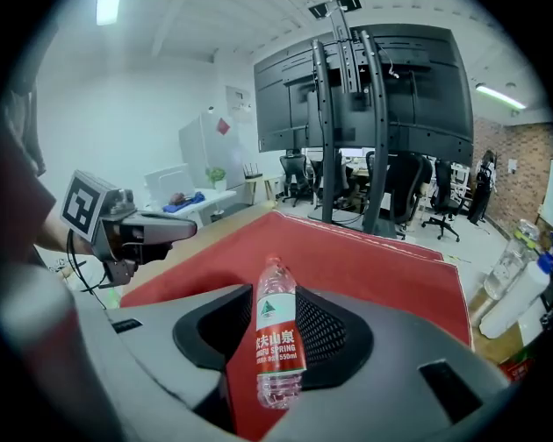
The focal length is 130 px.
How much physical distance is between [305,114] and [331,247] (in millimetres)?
714

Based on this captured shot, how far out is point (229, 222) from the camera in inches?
21.61

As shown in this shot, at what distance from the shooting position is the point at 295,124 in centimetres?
66.8

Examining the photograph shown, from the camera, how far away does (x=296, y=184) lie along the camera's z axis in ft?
8.913

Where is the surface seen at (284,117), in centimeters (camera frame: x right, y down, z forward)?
(5.3, -63.4, 69.0)

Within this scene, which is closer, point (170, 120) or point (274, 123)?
point (274, 123)

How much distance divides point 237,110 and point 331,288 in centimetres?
250.5

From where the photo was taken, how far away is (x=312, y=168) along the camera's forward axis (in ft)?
6.577

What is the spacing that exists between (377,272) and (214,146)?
1631 millimetres

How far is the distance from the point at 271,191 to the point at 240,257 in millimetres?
1857

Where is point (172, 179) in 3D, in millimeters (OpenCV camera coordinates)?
(-711, -285, 742)

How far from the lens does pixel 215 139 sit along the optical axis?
1.231 m

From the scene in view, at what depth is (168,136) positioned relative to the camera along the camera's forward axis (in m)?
1.252

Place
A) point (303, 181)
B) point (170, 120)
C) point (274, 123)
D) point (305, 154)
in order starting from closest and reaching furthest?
point (274, 123) → point (170, 120) → point (305, 154) → point (303, 181)

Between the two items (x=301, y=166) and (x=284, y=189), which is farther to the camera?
(x=284, y=189)

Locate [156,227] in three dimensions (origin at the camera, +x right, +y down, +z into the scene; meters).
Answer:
(-0.158, 0.009, 0.139)

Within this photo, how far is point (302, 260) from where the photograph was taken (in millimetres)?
313

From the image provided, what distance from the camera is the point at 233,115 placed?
1.674m

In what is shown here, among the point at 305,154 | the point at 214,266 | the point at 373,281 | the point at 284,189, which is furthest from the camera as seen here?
the point at 284,189

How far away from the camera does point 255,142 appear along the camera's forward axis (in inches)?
84.77

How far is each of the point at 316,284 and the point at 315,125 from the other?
715mm

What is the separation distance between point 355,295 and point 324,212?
1.617 feet
